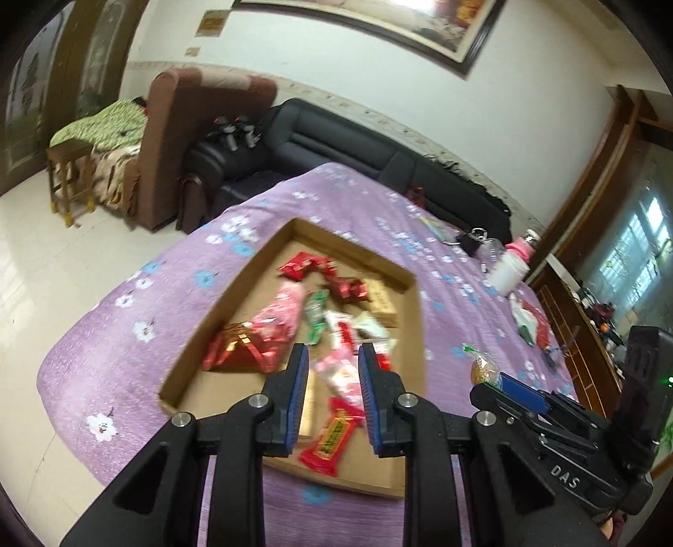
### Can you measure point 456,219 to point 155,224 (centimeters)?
187.7

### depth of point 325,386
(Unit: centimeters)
22.9

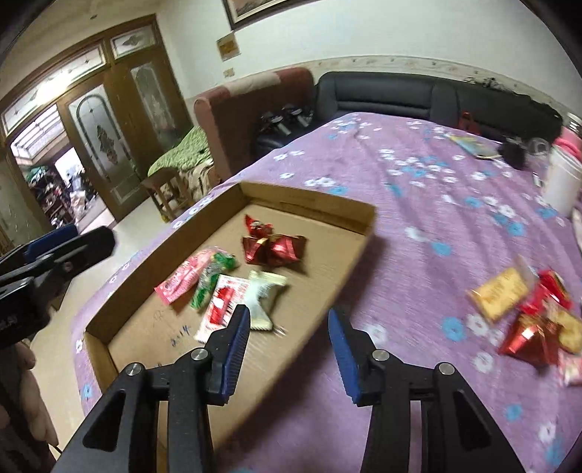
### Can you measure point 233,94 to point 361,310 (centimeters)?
135.3

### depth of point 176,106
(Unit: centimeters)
256.3

